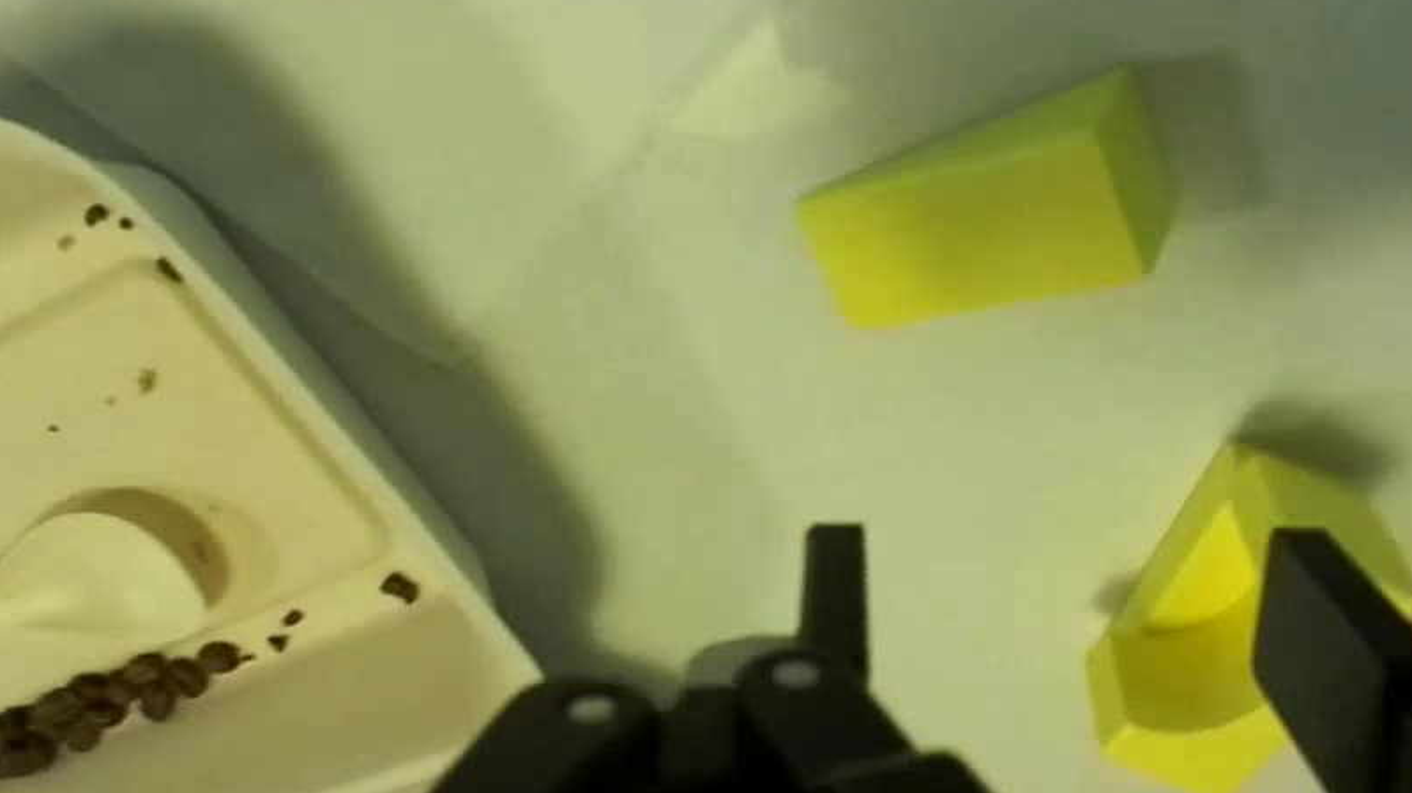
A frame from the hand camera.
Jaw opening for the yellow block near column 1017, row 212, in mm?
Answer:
30
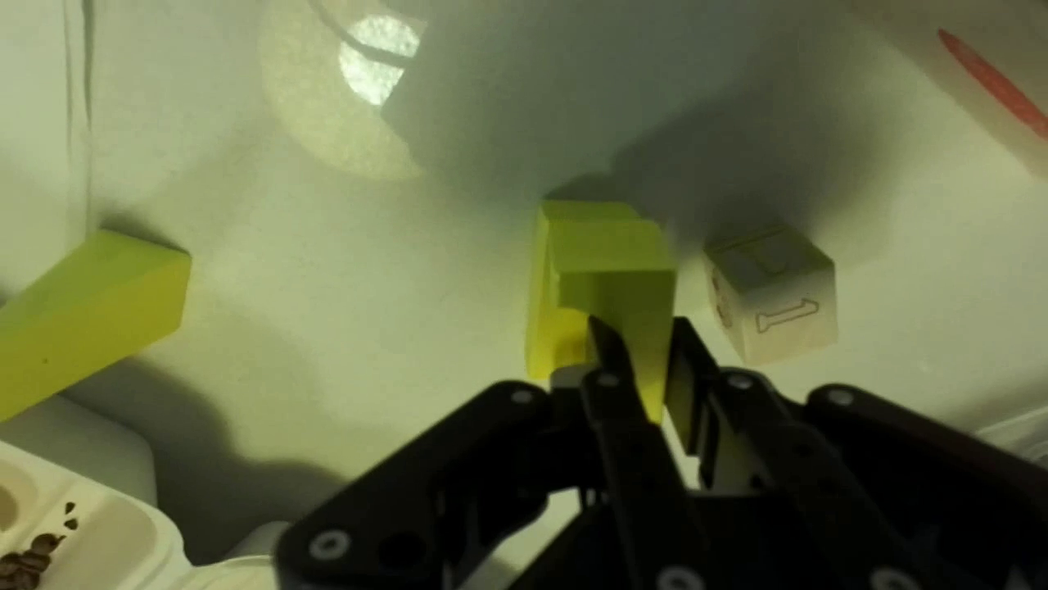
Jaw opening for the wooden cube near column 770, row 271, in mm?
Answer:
37
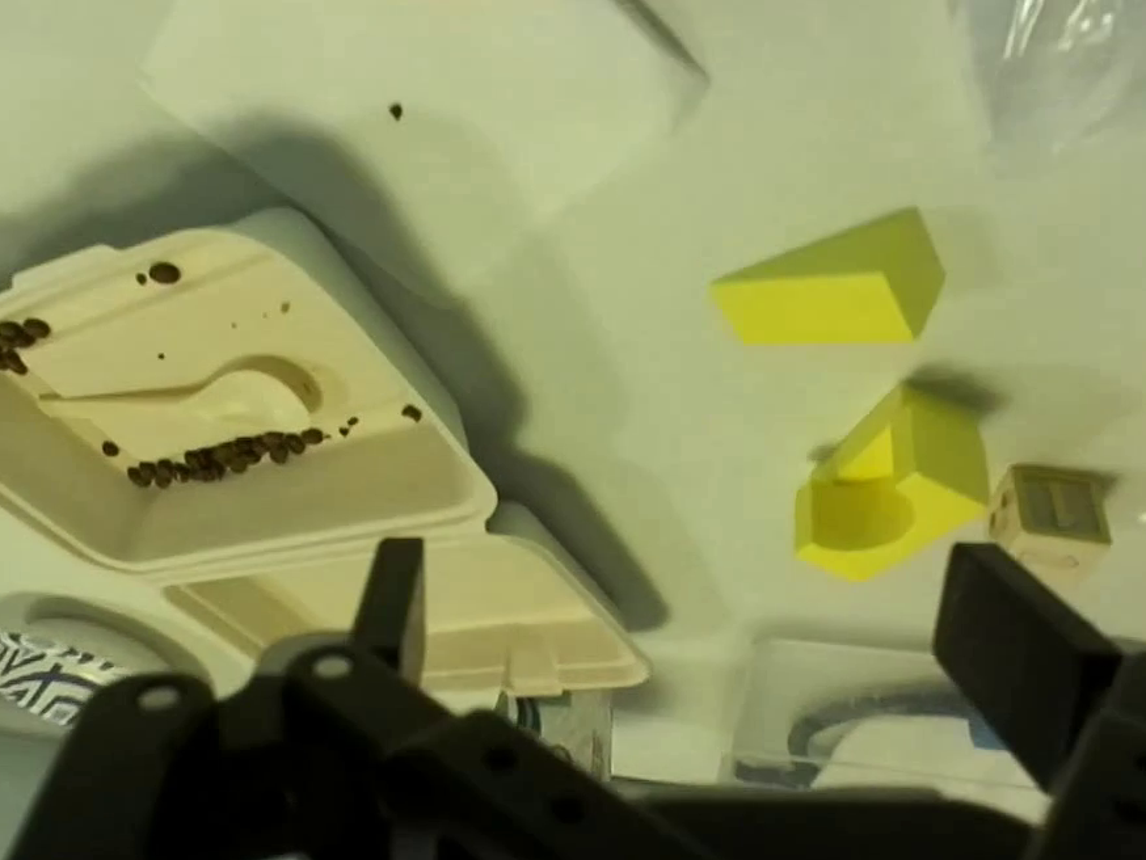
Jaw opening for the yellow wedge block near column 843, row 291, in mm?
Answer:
32
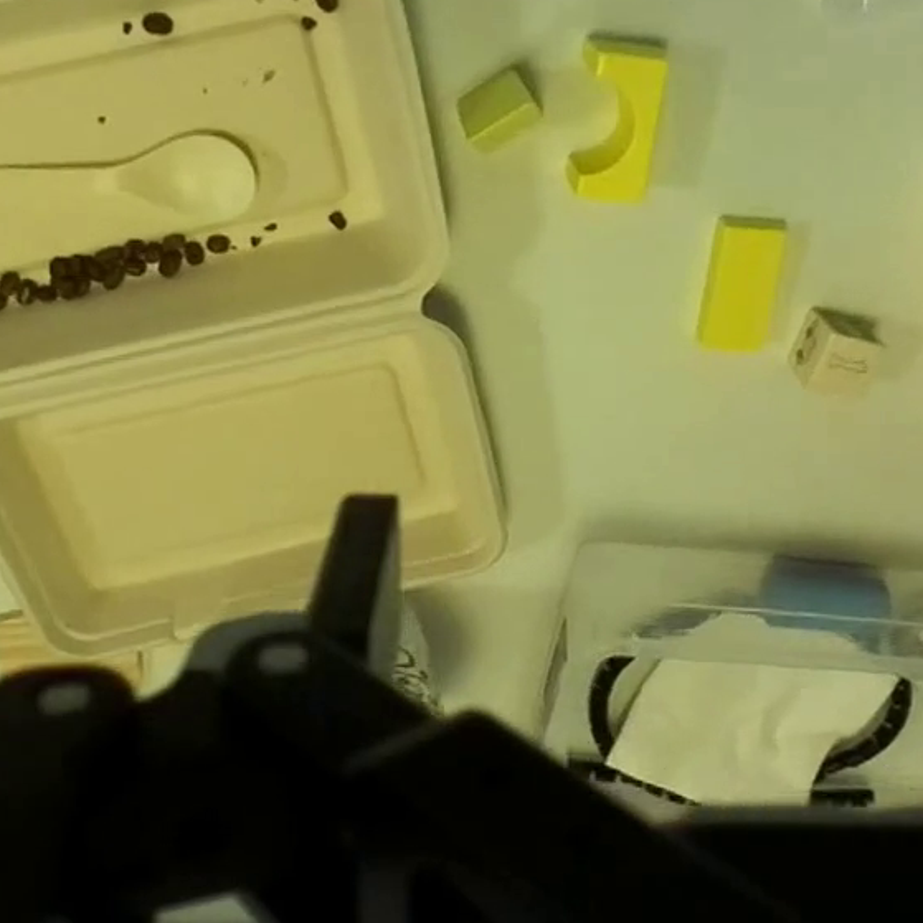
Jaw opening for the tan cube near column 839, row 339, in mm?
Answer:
39
